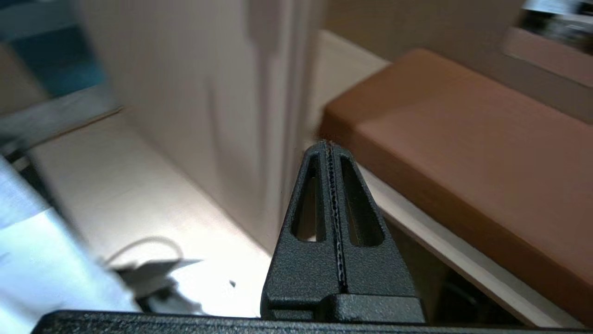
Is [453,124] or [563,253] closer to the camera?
[563,253]

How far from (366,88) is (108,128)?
3.764 feet

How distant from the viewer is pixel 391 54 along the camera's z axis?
0.896 metres

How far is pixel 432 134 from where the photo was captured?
578 mm

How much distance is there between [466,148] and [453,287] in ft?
1.492

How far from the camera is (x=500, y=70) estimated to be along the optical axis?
0.727 metres

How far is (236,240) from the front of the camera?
0.948 meters

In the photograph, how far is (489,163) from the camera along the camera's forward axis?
539 millimetres

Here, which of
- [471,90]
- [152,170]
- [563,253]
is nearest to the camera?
[563,253]

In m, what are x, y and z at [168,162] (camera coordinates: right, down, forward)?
(-0.493, -0.036, 1.145)

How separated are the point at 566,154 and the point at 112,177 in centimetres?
133.9

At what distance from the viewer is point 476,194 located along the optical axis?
49.9 centimetres

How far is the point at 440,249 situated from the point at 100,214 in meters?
1.068

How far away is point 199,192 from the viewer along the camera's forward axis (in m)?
1.059

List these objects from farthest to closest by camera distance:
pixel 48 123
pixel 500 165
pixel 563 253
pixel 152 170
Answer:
pixel 48 123, pixel 152 170, pixel 500 165, pixel 563 253

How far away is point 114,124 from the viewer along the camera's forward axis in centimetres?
129.0

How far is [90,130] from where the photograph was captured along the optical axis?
4.186 feet

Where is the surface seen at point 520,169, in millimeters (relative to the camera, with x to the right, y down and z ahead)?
(411, -6, 536)

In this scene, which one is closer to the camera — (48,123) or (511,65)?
(511,65)

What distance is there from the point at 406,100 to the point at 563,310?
17.68 inches

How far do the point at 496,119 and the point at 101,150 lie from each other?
1352 mm

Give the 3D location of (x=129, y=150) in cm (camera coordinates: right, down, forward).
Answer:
(-67.1, -8.9, 119.5)
